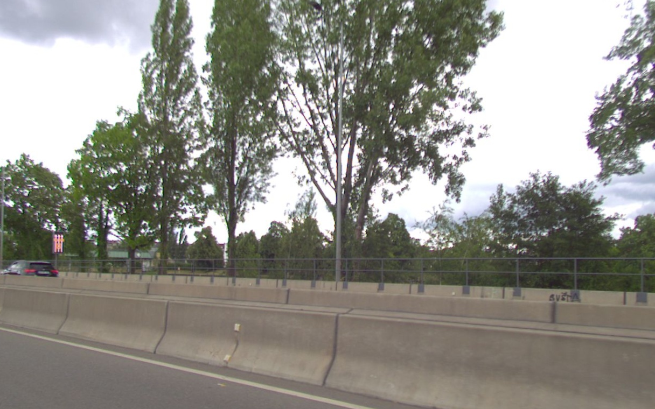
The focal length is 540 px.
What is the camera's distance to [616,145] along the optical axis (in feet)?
61.3

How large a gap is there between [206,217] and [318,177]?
14.3 meters

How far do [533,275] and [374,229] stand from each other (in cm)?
1109

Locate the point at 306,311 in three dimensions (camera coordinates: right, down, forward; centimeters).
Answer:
(-25, 126, 644)

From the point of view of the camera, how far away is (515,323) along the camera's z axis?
4950 millimetres

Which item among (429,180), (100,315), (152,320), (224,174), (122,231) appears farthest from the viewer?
(122,231)

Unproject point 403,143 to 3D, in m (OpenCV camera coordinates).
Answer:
(3.63, -2.80, 25.77)

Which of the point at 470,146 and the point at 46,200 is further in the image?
the point at 46,200

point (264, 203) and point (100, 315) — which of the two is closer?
point (100, 315)

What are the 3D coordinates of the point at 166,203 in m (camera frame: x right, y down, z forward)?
(-11.30, -0.06, 37.86)

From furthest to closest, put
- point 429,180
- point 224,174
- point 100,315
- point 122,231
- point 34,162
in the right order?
point 34,162 → point 122,231 → point 224,174 → point 429,180 → point 100,315

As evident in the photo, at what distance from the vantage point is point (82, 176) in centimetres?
3790

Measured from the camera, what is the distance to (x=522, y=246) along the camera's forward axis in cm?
2474

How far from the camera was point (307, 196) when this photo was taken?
115 feet

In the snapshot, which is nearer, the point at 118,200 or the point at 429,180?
the point at 429,180

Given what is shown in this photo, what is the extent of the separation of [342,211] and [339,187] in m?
1.26

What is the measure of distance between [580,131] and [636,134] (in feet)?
6.56

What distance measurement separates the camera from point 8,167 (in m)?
57.3

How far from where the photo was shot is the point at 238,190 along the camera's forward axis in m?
32.0

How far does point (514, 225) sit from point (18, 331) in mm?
22432

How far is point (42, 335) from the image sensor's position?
10150mm

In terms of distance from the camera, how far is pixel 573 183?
24.8 m

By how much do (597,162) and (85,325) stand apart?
1757 cm
